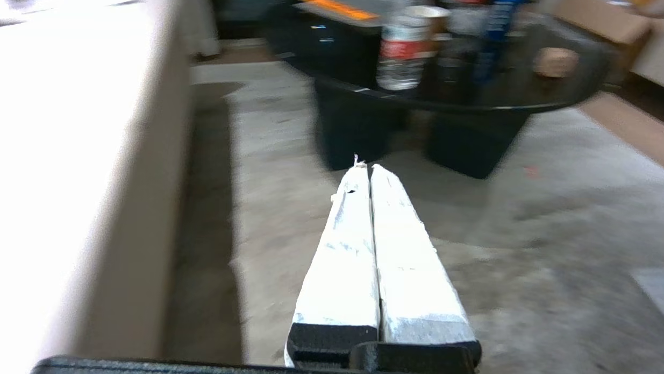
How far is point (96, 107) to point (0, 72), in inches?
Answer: Around 10.0 in
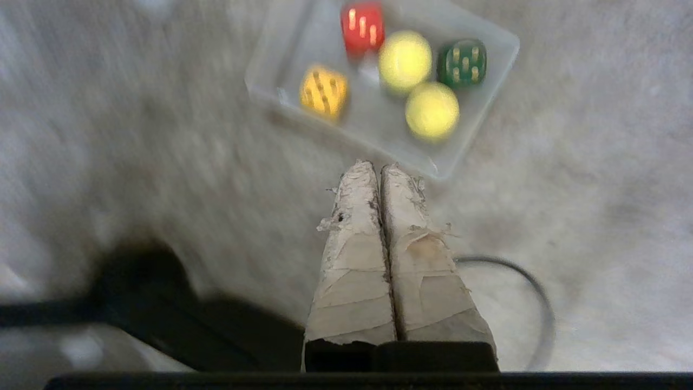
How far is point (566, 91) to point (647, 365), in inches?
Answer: Around 18.3 in
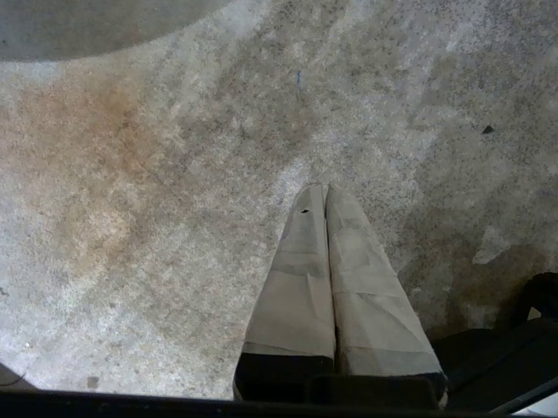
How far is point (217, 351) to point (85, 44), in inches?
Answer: Around 17.9 in
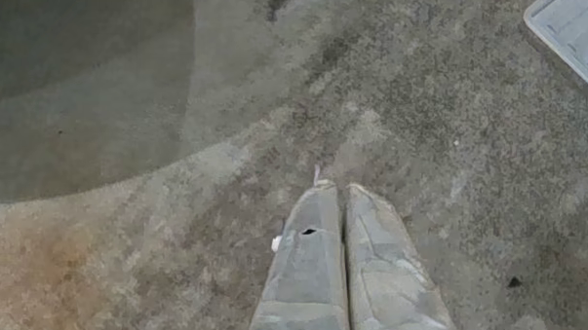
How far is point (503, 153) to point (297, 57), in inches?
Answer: Around 10.1 in
